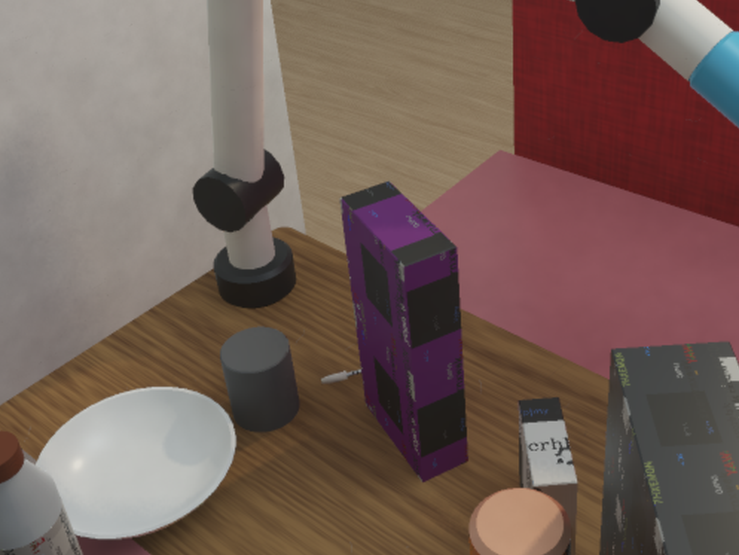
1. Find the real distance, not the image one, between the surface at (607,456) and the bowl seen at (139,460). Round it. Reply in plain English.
About 37cm apart.
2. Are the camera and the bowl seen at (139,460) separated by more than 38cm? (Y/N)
Y.
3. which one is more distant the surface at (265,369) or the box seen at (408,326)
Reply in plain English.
the surface at (265,369)
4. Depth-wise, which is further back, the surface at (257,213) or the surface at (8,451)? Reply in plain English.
The surface at (257,213) is further away.
